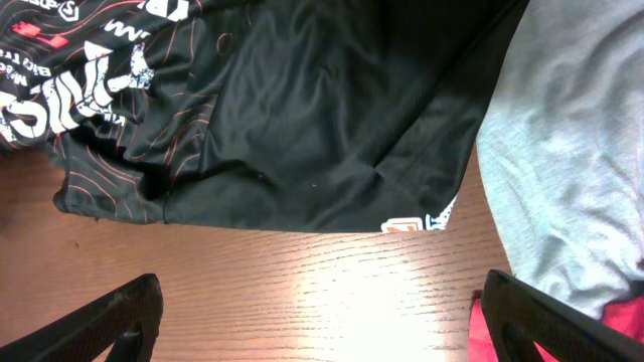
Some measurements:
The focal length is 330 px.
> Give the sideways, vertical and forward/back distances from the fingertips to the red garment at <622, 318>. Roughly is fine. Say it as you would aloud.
Right by sixteen centimetres, down by seven centimetres, forward by six centimetres.
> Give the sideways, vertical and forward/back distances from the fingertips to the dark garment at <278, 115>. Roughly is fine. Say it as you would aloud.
Left by three centimetres, up by two centimetres, forward by sixteen centimetres.
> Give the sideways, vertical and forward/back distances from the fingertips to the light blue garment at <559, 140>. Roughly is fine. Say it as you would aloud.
Right by fourteen centimetres, up by two centimetres, forward by ten centimetres.
